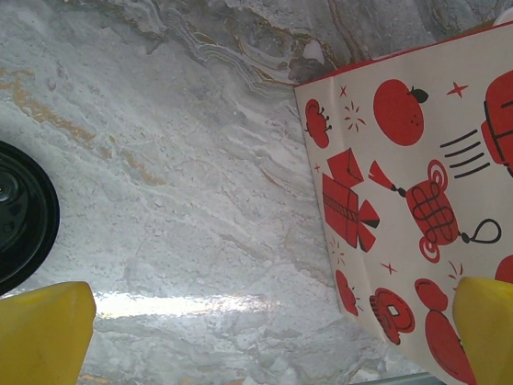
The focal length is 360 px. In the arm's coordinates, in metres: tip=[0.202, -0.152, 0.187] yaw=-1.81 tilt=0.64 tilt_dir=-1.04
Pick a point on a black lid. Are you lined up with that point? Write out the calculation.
Black lid: at (14, 209)
Where the gripper would land if lowered straight down: (151, 212)
Error right in the picture ≈ -0.078 m
Error up in the picture ≈ 0.008 m
Picture right, in the arm's axes = (cos(yaw), sin(yaw)) = (cos(-1.81), sin(-1.81)) = (-0.237, -0.972)
Picture up, in the arm's axes = (-sin(yaw), cos(yaw)) = (0.972, -0.237)
Move = error right × picture right + error up × picture up = -0.078 × (-0.237, -0.972) + 0.008 × (0.972, -0.237) = (0.026, 0.074) m
Target = tip + move = (0.202, -0.152) + (0.026, 0.074) = (0.228, -0.078) m
Distance to move = √(0.026² + 0.074²) = 0.078 m
Lined up (within 0.02 m)? 0.078 ≥ 0.02, so no
